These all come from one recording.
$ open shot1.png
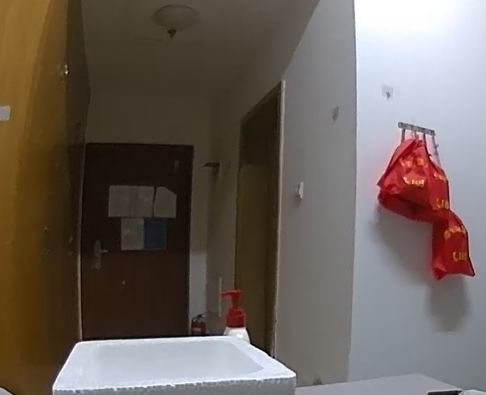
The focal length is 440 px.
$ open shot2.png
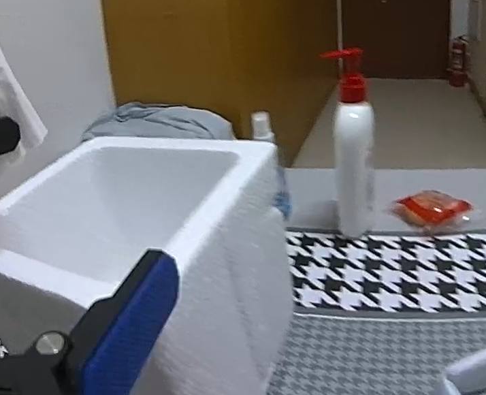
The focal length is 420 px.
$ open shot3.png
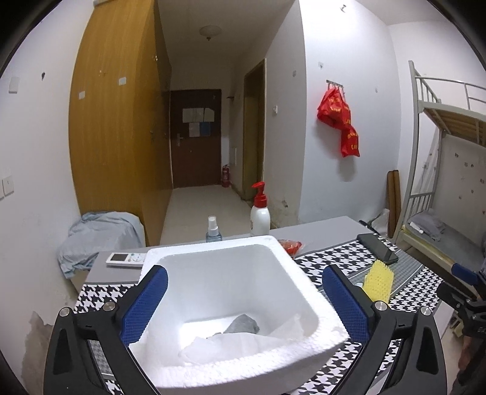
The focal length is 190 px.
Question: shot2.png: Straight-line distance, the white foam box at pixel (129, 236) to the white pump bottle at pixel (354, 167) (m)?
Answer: About 0.23 m.

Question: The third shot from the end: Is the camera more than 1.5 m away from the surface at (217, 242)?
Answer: Yes.

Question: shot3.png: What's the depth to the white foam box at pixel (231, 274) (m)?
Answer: About 0.25 m.

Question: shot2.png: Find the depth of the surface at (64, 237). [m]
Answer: About 0.31 m.

